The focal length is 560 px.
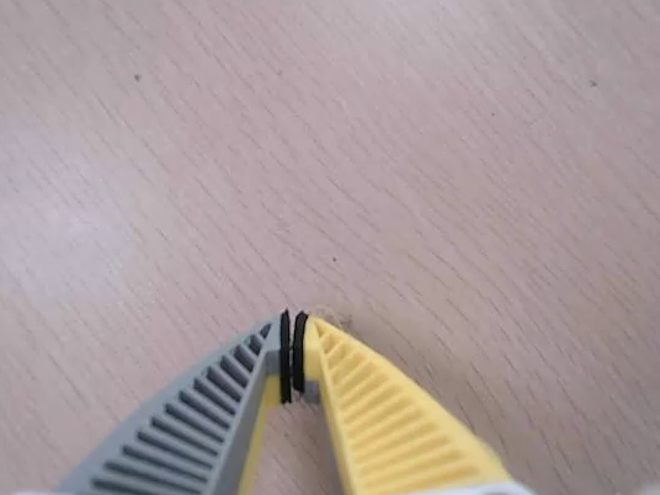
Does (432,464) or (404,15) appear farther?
(404,15)

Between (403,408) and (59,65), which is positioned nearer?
(403,408)

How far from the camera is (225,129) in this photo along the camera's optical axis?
0.14m

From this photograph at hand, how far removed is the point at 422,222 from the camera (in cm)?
14.0

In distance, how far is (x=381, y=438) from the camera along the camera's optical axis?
92 millimetres

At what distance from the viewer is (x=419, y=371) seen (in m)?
0.14

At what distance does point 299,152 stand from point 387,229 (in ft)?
0.10

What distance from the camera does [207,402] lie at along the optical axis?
3.84 inches

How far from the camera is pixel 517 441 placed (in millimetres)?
137

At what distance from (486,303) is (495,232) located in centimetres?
1.8

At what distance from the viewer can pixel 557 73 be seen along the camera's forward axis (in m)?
0.14

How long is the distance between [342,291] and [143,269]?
1.97 inches

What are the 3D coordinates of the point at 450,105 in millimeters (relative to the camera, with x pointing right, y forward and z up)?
(30, 142, 36)

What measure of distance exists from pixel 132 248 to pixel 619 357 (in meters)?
0.12

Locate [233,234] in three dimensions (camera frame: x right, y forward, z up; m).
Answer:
(-0.024, 0.140, 0.003)

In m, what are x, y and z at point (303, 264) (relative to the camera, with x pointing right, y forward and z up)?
(-0.007, 0.139, -0.004)

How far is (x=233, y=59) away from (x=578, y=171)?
0.09 m

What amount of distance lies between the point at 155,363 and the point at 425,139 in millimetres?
87

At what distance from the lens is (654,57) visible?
142 mm

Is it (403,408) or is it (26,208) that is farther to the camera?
(26,208)

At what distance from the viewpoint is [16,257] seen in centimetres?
13.9
